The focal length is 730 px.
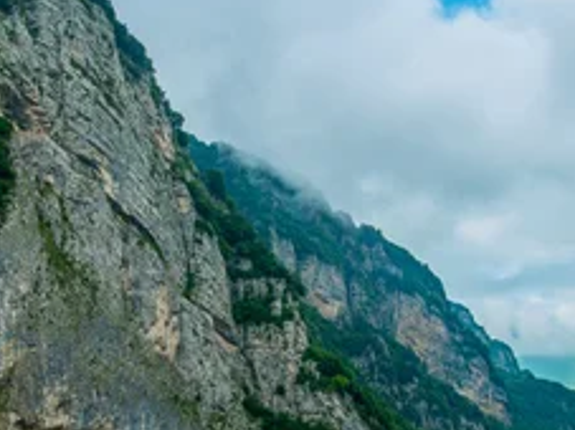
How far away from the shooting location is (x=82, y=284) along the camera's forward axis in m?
79.1

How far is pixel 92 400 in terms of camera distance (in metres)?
72.9

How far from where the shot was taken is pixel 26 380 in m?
69.1

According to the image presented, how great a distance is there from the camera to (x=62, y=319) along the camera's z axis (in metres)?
74.7

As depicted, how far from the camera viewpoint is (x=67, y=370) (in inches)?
2856

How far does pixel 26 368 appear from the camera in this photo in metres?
69.7

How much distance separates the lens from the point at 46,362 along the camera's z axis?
7136 centimetres

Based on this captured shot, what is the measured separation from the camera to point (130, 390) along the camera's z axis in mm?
76716
